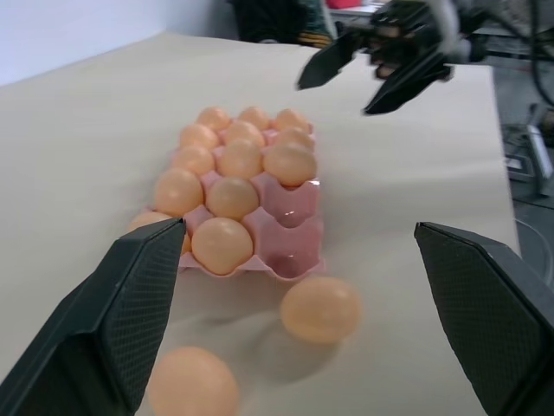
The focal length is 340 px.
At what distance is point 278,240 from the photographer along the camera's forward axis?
24.2 centimetres

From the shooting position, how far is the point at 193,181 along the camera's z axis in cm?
25.8

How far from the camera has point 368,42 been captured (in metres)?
0.271

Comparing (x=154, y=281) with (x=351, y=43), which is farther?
(x=351, y=43)

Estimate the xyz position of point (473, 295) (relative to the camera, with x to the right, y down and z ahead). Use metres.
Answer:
(0.042, 0.019, 0.073)

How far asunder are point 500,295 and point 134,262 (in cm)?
7.3

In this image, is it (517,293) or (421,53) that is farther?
(421,53)

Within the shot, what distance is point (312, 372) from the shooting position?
195 millimetres

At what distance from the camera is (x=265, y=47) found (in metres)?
0.790

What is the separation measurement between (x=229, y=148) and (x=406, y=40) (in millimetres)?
157

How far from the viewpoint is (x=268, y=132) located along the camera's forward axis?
34.9cm

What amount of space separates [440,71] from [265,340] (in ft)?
0.755

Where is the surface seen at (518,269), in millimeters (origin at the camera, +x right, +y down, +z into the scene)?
(48, 12, 67)

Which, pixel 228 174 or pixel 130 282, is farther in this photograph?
pixel 228 174

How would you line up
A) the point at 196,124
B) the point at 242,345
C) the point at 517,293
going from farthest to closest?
the point at 196,124 → the point at 242,345 → the point at 517,293

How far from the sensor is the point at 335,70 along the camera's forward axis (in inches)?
11.84

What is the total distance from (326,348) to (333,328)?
0.082ft

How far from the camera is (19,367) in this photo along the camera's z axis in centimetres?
5.3

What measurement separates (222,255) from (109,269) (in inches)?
6.50

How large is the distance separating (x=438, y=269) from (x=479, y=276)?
1.8 cm

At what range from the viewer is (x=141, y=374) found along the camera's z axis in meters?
0.071

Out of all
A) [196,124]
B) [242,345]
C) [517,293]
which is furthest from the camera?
[196,124]

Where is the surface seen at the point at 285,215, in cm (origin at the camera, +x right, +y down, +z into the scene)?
(0.6, 0.4, 26.0)
